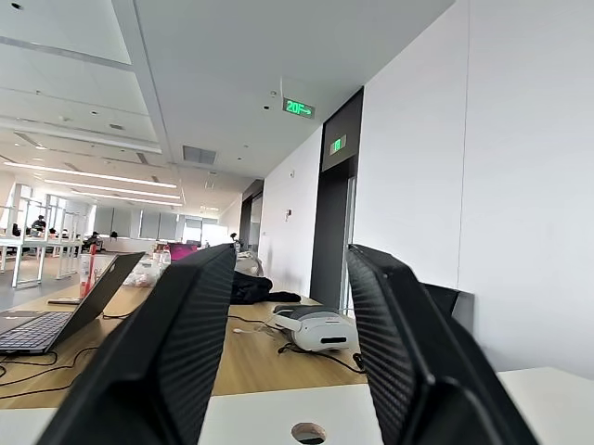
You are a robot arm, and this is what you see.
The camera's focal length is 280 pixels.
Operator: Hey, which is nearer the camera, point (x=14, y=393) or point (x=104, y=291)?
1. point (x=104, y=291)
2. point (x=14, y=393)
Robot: 2
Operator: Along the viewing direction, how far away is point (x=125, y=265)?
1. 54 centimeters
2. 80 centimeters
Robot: 2
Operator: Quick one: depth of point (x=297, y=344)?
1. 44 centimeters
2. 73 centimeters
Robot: 2
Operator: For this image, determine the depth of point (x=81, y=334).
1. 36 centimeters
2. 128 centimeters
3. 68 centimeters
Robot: 3
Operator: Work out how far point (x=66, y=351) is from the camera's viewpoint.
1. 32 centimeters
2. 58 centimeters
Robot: 2
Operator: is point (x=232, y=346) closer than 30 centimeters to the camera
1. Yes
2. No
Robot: 2
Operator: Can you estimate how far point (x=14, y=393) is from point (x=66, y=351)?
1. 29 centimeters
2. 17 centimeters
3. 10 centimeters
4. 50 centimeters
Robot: 2
